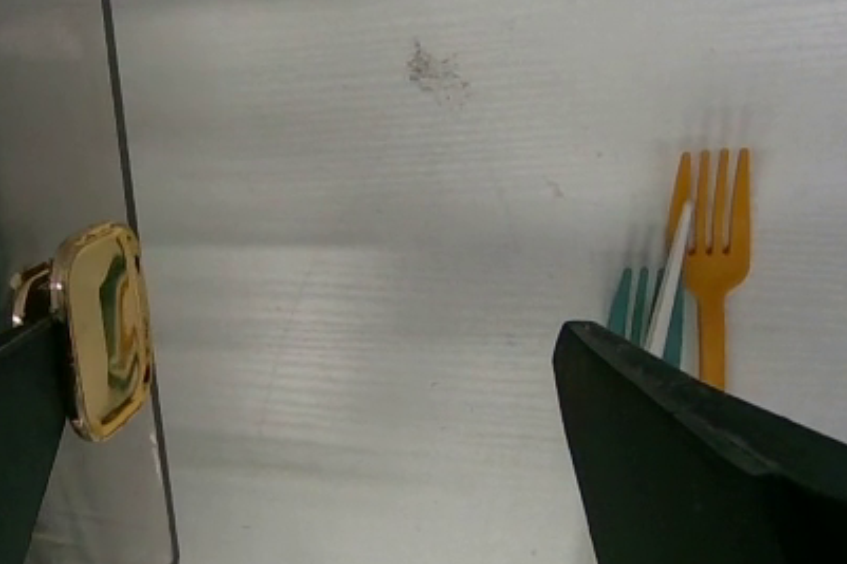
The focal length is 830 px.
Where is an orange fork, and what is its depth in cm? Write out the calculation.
Pixel: (717, 269)
Endpoints: (685, 268), (748, 268)
Span in the image = 748 − 685 = 63 px
Actual span ≈ 1.8 cm
Depth = focal length × actual span / span in the image = 830 × 1.8 / 63 = 23.7 cm
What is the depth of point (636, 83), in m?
0.234
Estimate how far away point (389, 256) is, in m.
0.270
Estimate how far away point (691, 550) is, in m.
0.092
